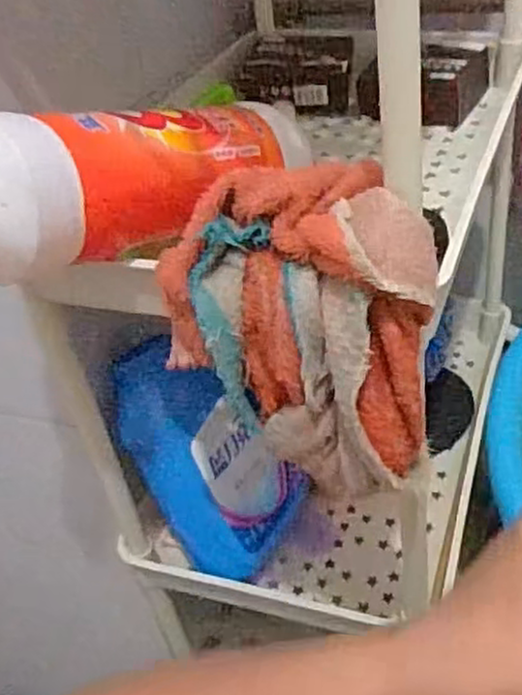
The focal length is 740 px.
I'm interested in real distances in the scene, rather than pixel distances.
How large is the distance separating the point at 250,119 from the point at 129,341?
0.141 m

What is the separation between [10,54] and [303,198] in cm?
17.3

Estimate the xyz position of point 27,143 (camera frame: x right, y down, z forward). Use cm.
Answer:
(-8.1, -7.2, 26.3)

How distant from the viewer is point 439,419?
0.614 meters

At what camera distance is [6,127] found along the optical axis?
26.6cm

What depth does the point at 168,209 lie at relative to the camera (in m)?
0.312

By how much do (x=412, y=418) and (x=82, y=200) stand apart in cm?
14.6

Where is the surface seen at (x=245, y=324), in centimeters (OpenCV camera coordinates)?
(-0.6, -0.9, 28.4)

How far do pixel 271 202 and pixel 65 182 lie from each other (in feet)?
0.243

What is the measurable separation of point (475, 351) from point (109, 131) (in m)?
0.442

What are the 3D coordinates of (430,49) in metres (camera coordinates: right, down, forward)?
(0.114, -0.200, 0.486)

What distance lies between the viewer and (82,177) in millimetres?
275

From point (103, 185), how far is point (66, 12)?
0.150m

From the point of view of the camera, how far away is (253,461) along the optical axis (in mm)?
476

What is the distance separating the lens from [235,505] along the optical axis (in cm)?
46.2

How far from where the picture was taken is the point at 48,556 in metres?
0.503

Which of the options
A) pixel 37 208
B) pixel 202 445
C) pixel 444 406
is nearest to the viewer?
pixel 37 208

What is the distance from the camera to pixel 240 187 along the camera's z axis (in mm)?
273

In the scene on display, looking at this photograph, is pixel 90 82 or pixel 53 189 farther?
pixel 90 82

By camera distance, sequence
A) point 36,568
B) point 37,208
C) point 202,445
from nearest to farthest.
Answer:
point 37,208, point 202,445, point 36,568

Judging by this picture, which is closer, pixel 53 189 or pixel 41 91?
pixel 53 189

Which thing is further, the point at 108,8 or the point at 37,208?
the point at 108,8

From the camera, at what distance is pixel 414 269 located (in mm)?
244
